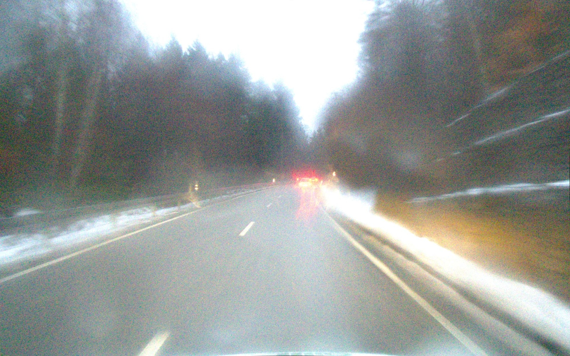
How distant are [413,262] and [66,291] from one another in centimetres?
583

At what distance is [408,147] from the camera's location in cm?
2810

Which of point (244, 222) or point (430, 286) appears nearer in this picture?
point (430, 286)

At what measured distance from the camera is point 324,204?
85.8ft

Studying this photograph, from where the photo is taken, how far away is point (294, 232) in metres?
14.0

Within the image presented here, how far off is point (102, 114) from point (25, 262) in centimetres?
1528

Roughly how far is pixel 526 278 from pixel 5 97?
16151 millimetres

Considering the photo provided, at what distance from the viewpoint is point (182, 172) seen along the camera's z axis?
133ft

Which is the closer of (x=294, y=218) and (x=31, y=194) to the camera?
(x=31, y=194)

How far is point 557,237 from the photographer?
18.5ft

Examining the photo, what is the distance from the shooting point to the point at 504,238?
6987 mm

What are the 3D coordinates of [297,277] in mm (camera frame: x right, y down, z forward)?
(128, 1554, 7650)

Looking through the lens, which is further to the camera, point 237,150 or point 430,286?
point 237,150

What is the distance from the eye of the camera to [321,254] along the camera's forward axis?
386 inches

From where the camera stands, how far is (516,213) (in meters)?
6.85

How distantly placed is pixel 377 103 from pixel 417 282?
77.7 feet

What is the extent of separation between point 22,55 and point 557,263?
61.7 feet

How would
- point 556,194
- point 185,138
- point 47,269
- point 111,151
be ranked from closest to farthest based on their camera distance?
point 556,194
point 47,269
point 111,151
point 185,138

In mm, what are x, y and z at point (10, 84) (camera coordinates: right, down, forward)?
(-8986, -2780, 15414)

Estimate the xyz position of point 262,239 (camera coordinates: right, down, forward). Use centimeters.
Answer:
(-66, 154, 1190)

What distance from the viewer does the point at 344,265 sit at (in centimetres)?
864

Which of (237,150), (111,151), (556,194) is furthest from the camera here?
(237,150)

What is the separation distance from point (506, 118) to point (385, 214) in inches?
290
